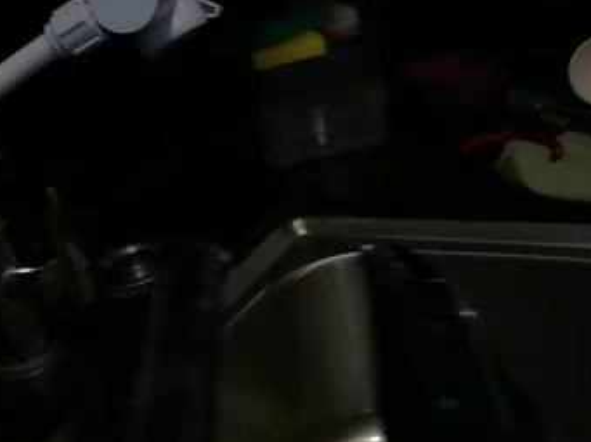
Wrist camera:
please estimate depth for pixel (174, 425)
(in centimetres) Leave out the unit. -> 6.9
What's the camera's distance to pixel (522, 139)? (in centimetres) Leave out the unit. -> 60.6
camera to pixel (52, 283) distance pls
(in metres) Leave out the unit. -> 0.399
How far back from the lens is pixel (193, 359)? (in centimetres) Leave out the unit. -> 7.7
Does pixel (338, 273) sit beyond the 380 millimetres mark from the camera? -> yes
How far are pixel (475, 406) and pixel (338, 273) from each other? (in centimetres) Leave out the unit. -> 49.0
